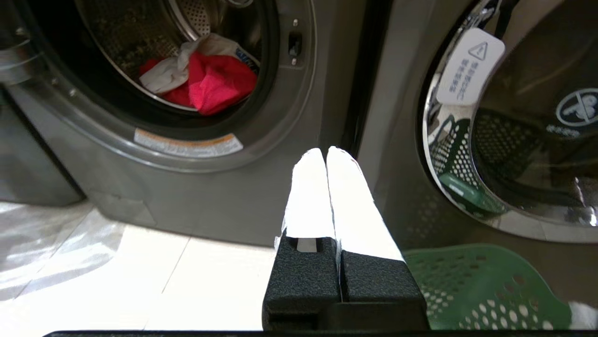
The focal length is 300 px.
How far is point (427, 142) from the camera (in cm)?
46.9
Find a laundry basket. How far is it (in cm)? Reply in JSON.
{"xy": [487, 291], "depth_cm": 59.6}
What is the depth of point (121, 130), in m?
0.65
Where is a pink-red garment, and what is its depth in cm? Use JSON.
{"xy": [221, 82], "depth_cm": 62.0}
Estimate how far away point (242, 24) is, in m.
0.98
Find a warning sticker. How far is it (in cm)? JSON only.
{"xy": [478, 50], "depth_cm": 36.0}
